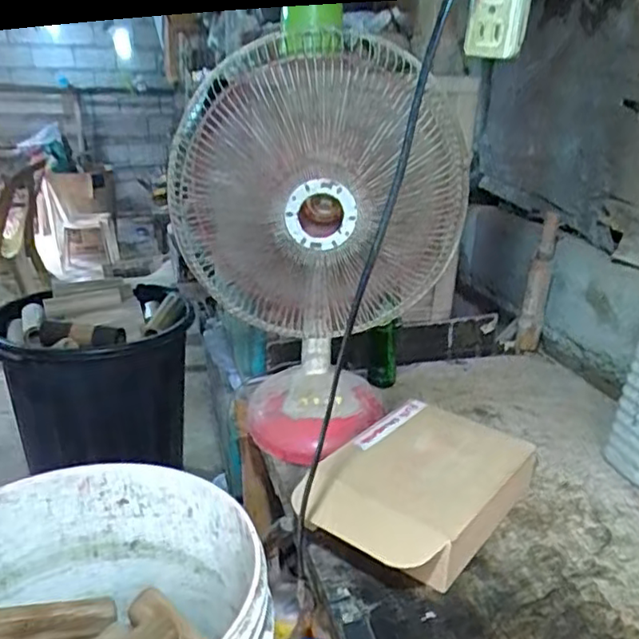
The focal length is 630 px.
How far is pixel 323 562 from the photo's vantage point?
0.760 meters

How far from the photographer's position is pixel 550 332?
4.662 feet

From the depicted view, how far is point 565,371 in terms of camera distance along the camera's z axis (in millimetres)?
1327

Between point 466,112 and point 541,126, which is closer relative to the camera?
point 466,112

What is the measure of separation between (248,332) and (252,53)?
656 mm

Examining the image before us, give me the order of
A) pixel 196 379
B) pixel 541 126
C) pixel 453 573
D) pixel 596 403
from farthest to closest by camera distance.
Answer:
pixel 196 379 → pixel 541 126 → pixel 596 403 → pixel 453 573

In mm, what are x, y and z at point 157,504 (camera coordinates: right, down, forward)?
(-231, 264, 900)

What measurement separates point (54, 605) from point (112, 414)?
644 millimetres

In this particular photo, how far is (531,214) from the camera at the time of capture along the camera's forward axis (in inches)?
59.42

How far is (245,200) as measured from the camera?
31.31 inches

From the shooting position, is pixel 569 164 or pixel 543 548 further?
pixel 569 164

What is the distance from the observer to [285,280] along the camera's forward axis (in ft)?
2.916

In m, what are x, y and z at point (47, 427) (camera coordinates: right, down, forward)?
(-0.638, 0.254, 1.481)

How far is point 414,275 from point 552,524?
383 millimetres

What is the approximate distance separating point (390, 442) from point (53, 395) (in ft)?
2.986

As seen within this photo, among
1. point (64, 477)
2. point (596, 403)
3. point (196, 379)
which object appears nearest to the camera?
point (64, 477)

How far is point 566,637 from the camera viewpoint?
671mm

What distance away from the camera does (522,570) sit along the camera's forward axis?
76.1 centimetres

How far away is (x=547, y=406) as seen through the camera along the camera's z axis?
113.7cm

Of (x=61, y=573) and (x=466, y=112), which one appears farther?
(x=466, y=112)

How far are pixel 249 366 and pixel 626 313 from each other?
2.466 ft

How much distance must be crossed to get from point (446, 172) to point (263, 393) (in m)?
0.495

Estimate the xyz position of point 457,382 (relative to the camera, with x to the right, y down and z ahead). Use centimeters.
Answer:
(26.7, 12.2, 122.6)
